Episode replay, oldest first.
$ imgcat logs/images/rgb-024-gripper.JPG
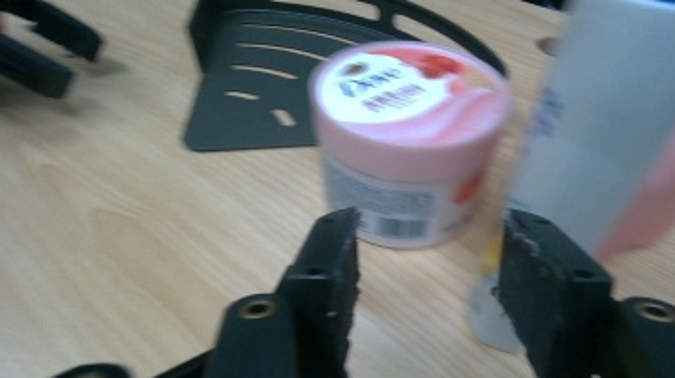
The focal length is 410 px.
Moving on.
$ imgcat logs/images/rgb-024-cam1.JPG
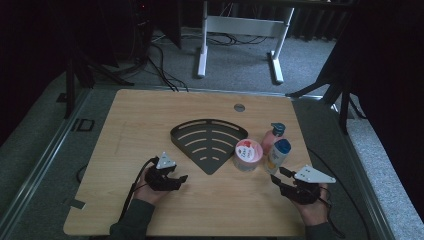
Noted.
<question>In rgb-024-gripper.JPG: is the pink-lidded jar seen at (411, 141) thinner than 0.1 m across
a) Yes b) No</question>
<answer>a</answer>
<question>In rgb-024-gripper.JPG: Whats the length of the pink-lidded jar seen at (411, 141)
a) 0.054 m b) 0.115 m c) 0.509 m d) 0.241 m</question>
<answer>b</answer>
